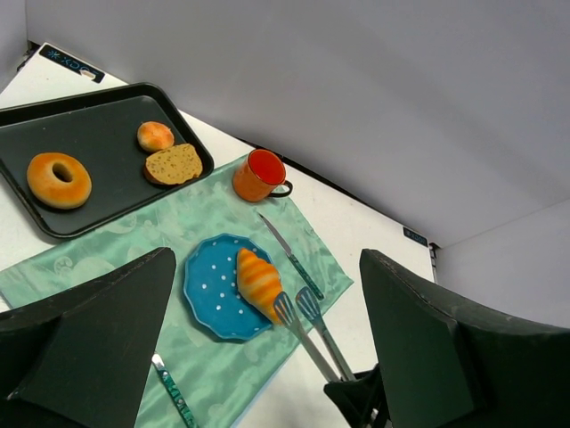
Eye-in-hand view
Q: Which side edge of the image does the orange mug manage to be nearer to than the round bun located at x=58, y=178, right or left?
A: Right.
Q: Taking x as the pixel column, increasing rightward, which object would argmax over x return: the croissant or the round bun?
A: The croissant.
